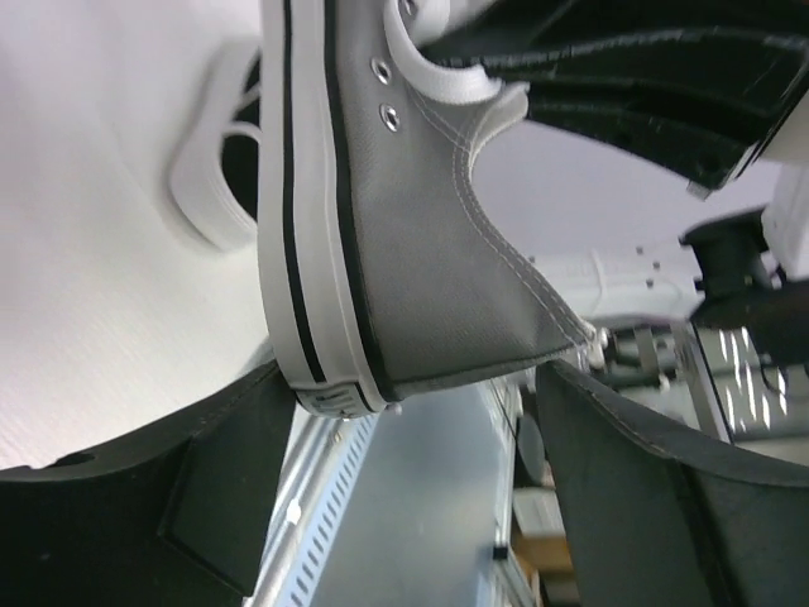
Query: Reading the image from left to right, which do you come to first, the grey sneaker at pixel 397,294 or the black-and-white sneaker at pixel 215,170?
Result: The black-and-white sneaker
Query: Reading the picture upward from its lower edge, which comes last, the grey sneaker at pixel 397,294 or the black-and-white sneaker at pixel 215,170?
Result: The black-and-white sneaker
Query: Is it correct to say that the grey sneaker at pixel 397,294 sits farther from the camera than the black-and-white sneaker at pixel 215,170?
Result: No
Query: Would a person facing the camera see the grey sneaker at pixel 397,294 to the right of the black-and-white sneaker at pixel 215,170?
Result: No
